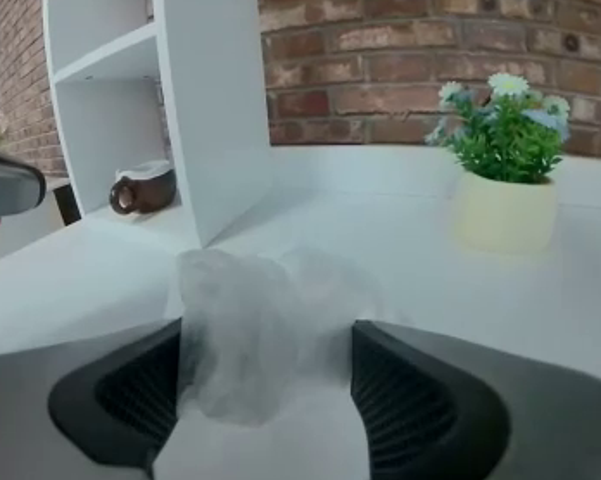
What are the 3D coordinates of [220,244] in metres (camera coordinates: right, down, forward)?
(-0.097, 0.007, 0.308)

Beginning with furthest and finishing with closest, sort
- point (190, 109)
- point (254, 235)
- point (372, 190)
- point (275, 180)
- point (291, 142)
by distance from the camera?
point (291, 142) > point (275, 180) > point (372, 190) > point (254, 235) > point (190, 109)

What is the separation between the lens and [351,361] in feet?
0.316

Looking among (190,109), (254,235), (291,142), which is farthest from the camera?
(291,142)

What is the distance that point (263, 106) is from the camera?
1.285 ft

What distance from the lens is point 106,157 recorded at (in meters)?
0.389

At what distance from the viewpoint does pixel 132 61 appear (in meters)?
0.263

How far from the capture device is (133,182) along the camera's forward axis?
326 mm

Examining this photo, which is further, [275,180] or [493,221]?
[275,180]

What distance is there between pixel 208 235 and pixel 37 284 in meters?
0.223

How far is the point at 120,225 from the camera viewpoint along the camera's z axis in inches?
13.41

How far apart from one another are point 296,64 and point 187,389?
53.3 centimetres

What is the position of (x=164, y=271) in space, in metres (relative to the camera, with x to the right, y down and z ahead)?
(-0.143, 0.038, 0.260)

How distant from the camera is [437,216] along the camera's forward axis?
0.343 metres

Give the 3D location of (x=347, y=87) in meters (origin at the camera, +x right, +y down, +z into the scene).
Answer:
(0.095, -0.284, 0.438)

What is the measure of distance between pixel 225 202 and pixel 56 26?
0.411 m

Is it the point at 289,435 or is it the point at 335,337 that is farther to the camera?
the point at 289,435

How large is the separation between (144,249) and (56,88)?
30.8cm

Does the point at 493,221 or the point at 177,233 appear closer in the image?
the point at 493,221

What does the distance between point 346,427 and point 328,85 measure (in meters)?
0.505

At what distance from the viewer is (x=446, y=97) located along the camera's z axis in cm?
25.8

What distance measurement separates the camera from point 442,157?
0.380m

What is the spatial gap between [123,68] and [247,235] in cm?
31.9
